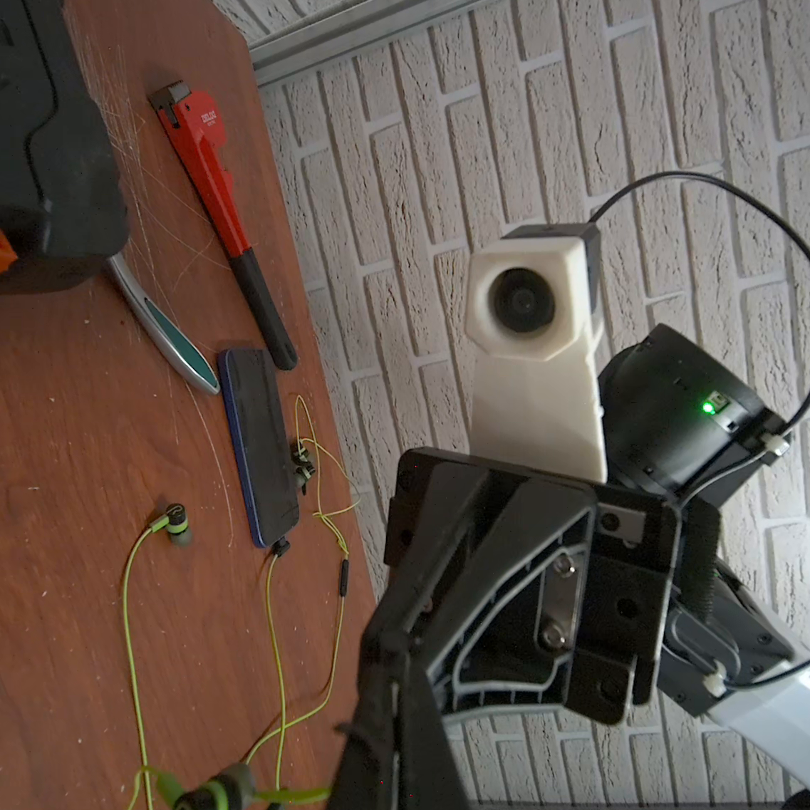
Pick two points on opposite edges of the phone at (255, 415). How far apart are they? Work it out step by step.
Physical span ≈ 14.4 cm
Edge pixels: (242, 348), (279, 539)
Apparent span = √((279 - 242)² + (539 - 348)²) = 195 px
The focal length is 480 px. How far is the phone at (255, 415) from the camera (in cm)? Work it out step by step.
Depth = focal length · physical span / apparent span = 480 · 14.4 / 195 = 35.4 cm
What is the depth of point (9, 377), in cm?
20.6
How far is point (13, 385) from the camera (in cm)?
20.7
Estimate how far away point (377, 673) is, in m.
0.088
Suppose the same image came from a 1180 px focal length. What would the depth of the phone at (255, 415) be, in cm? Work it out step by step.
Depth = focal length · physical span / apparent span = 1180 · 14.4 / 195 = 87.1 cm
